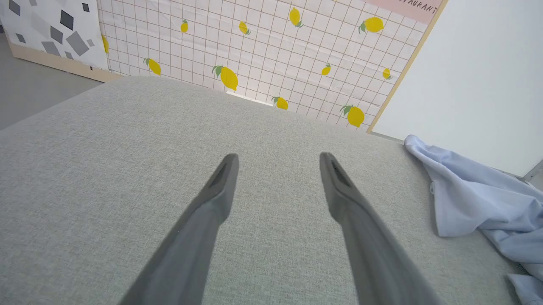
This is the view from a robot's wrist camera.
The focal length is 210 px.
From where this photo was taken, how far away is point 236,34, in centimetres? Depth: 81.5 centimetres.
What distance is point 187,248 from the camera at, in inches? Around 2.5 inches.
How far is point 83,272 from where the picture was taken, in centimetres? Estimated at 13.8 centimetres.
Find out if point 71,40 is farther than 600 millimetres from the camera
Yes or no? Yes.
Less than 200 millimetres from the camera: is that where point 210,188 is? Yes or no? Yes.
